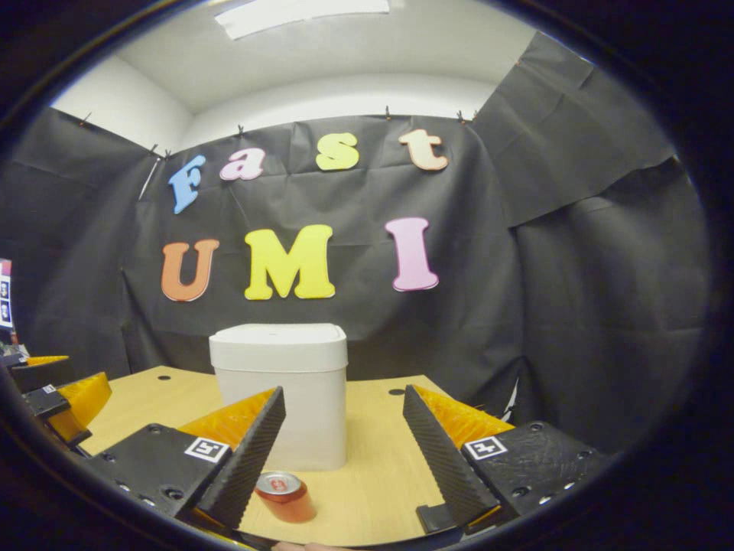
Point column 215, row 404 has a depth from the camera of fifty-two centimetres.
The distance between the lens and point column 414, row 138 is ninety-five centimetres.
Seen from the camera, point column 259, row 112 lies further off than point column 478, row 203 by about thirty-one centimetres.
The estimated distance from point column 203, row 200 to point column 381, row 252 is eighty-seven centimetres.
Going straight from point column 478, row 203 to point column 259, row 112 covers one hundred fifty-five centimetres.
